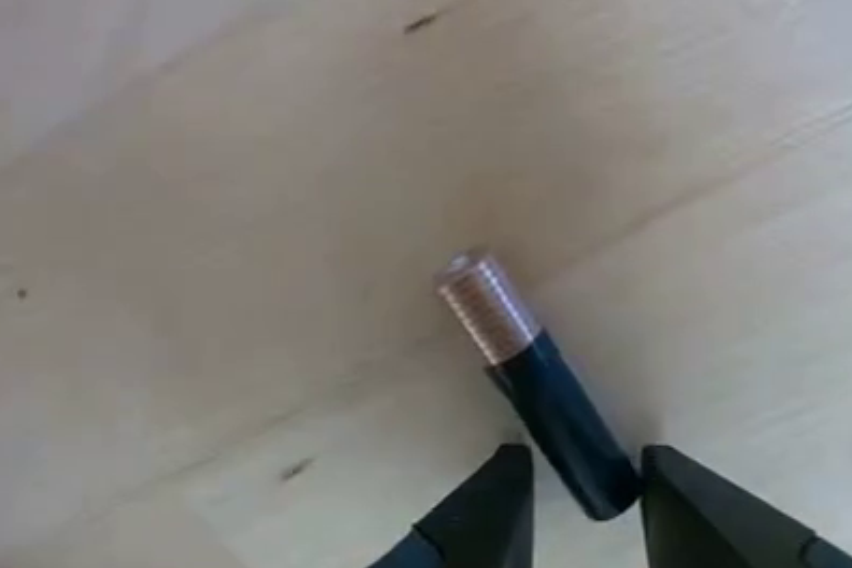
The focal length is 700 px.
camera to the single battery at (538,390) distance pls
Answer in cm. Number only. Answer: 9.6
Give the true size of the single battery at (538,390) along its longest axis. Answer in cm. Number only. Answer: 4.5
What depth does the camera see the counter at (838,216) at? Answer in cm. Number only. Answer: 9.4
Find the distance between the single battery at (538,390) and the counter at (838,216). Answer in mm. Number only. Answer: 47
